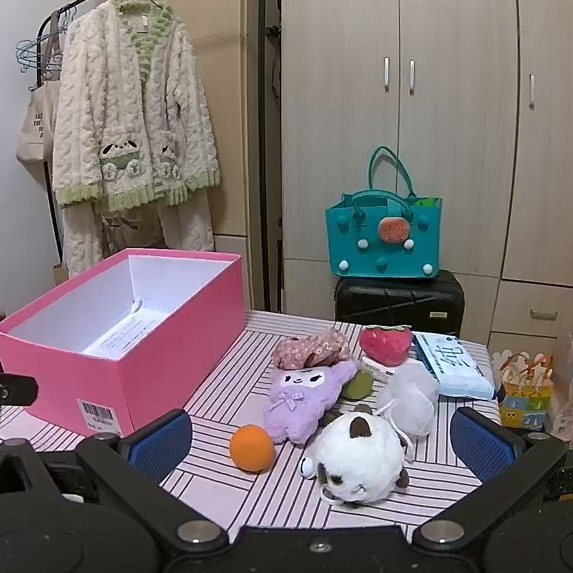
how far the pink box @ 167,327 from the black suitcase @ 425,304
Measure in inches.
=> ~30.8 inches
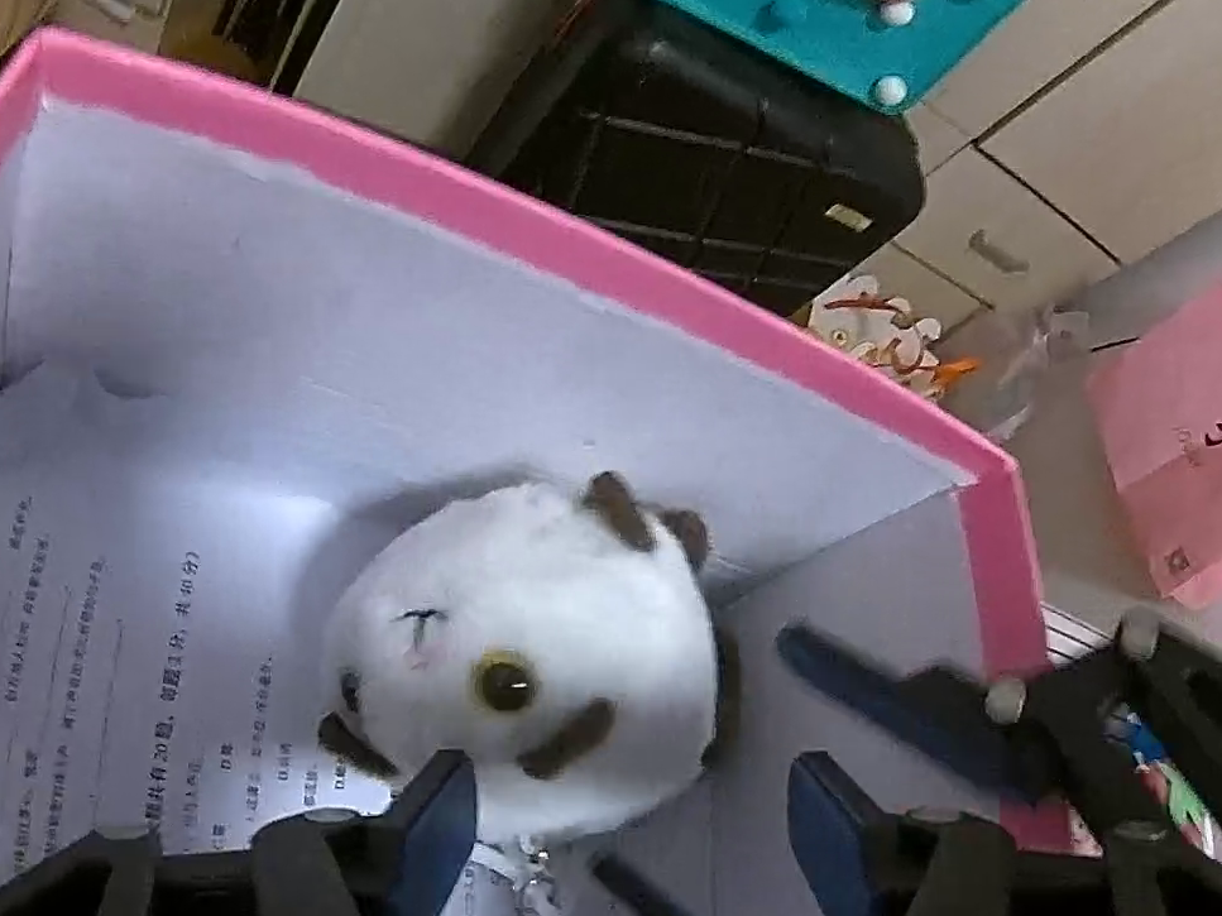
how far the white-and-brown plush toy @ 535,631 from the pink box @ 169,322
Measure in inches.
=> ~3.3 inches
